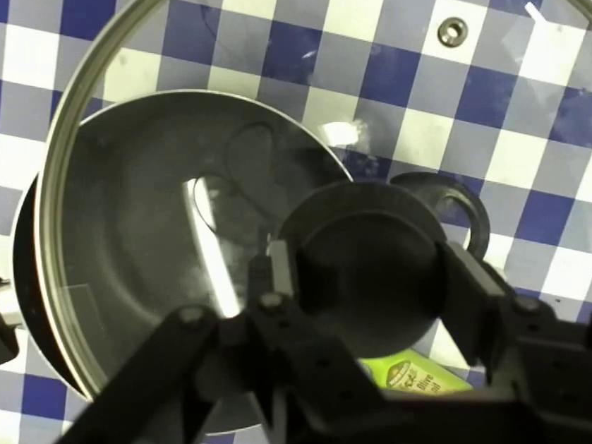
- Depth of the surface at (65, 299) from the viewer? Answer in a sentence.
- The surface at (65, 299) is at a depth of 21.4 centimeters.
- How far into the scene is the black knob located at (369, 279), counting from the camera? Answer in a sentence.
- In camera coordinates, the black knob located at (369, 279) has a depth of 15.7 centimeters.
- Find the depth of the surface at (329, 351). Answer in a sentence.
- The photo places the surface at (329, 351) at a depth of 10.1 centimeters.
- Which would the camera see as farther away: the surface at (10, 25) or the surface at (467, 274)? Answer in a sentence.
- As for the surface at (10, 25) and the surface at (467, 274), the farther away is the surface at (10, 25).
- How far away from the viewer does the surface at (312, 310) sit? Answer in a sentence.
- The camera sees the surface at (312, 310) at a depth of 15.9 centimeters.
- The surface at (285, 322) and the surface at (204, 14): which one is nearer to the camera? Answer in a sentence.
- From the camera's viewpoint, the closer of the surface at (285, 322) and the surface at (204, 14) is the surface at (285, 322).
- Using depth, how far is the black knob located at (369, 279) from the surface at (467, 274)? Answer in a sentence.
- The black knob located at (369, 279) and the surface at (467, 274) sit about 2.8 centimeters from each other.
